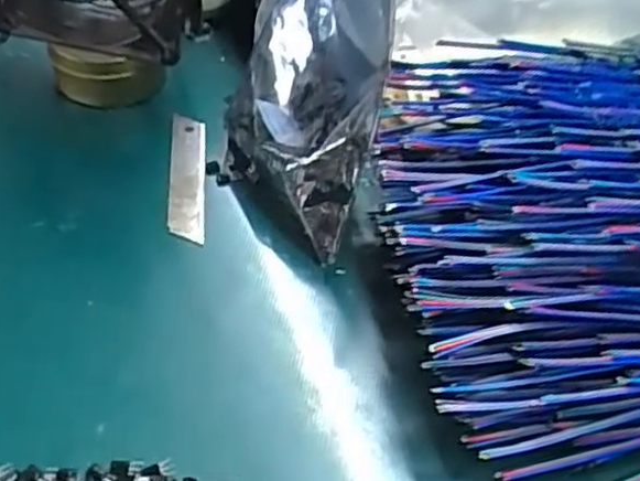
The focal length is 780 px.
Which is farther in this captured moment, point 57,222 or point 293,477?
point 57,222

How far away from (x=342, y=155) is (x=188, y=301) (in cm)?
9.5

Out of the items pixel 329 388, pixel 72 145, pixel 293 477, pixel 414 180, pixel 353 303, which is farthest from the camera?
pixel 329 388

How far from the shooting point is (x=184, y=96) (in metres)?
0.439

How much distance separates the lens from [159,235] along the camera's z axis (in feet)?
1.241

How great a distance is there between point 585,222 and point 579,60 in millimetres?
114

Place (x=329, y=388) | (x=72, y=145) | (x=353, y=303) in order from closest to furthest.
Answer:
(x=353, y=303) < (x=72, y=145) < (x=329, y=388)

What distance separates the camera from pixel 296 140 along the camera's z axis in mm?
378

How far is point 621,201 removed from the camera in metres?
0.313

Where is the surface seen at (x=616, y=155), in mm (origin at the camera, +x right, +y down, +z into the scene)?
(124, -36, 332)

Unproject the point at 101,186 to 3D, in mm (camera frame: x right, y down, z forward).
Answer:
(-114, -28, 408)

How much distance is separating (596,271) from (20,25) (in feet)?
1.068

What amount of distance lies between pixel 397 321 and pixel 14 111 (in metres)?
0.259

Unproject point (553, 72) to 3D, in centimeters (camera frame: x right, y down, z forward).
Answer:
(10.9, -7.8, 36.9)

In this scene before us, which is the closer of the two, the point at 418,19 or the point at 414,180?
the point at 414,180

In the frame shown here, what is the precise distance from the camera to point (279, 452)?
299 millimetres

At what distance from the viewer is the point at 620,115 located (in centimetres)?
35.3

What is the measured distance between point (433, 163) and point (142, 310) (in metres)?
0.143

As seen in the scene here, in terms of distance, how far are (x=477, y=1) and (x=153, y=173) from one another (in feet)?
0.640

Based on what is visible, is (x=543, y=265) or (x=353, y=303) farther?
(x=353, y=303)

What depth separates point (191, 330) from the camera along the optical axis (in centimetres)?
33.8

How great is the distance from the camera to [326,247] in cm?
36.1

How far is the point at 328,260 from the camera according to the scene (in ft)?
1.188
